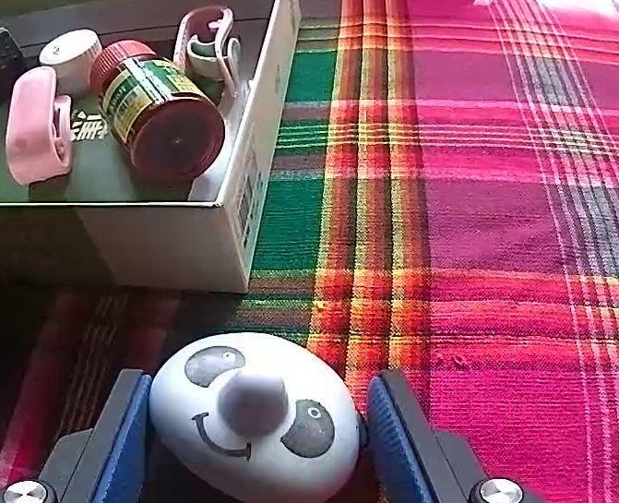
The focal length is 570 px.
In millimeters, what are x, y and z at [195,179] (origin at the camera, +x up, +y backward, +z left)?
(23, -180, 37)

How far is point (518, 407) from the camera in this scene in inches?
4.95

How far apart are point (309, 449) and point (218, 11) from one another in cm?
18.0

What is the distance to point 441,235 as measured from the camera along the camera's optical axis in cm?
16.0

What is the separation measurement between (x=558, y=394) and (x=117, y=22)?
23.4cm

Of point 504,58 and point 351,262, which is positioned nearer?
point 351,262

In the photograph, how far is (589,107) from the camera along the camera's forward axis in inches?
7.55

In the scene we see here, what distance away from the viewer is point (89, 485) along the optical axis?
78 mm

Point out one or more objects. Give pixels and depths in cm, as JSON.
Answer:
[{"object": "plaid cloth", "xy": [583, 197], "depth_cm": 16.4}, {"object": "white egg-shaped panda-face toy", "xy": [255, 423], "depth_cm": 10.2}]

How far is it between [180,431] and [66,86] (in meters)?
0.168

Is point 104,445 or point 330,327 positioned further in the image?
point 330,327

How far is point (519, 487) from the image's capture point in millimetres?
81

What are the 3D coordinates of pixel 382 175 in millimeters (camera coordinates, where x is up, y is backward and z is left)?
(24, -176, -23)

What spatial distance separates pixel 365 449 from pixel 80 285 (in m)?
0.094

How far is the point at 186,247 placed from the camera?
138 mm

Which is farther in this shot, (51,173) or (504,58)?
(504,58)

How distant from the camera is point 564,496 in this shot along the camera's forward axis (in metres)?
0.111

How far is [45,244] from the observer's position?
0.142 m
